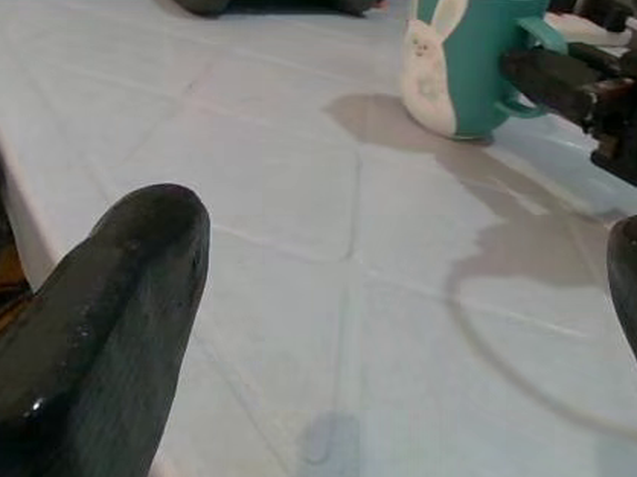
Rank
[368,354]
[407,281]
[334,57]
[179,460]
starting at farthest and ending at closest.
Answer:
1. [334,57]
2. [407,281]
3. [368,354]
4. [179,460]

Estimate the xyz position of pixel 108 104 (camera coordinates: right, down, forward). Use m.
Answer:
(-0.112, -0.072, 0.334)

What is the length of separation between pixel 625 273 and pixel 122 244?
0.238 feet

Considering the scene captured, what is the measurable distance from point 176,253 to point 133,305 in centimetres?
1.6

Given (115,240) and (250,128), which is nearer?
(115,240)

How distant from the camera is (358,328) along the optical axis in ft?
0.725

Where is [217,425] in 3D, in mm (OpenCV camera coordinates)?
(-28, 52, 178)

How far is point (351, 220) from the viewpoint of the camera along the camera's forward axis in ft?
0.920

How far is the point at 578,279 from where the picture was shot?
0.269 meters

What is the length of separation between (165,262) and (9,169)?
22.7 cm

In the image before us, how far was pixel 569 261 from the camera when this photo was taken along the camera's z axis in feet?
0.920

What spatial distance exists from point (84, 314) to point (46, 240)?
0.193m

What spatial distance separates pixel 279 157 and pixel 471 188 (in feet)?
0.344

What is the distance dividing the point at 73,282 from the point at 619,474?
0.582 feet

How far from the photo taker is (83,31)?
1.384 ft

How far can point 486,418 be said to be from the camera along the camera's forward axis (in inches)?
7.70

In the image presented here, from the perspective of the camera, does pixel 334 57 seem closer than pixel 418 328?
No

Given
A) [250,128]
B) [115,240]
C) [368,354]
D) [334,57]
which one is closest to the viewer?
[115,240]

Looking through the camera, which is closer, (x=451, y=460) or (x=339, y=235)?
(x=451, y=460)

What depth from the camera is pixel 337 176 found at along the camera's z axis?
314mm

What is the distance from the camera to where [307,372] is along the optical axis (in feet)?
0.655

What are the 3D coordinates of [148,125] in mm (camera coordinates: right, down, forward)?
(-87, -59, 322)

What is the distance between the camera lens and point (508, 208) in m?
0.317
